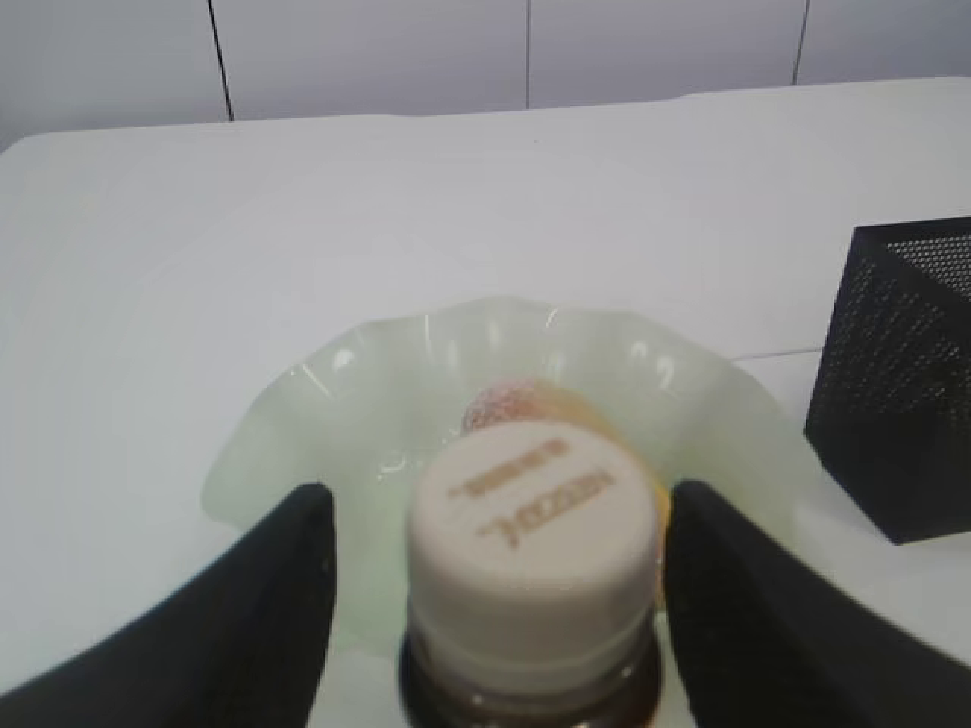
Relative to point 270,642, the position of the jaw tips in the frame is higher.
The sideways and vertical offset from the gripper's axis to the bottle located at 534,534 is 3 millimeters to the right and 20 millimeters up.
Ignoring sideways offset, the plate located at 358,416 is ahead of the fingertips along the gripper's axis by 200 millimeters.
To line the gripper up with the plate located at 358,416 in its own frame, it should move 62 millimeters to the left and 81 millimeters down.
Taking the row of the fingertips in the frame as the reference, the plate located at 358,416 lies above it.
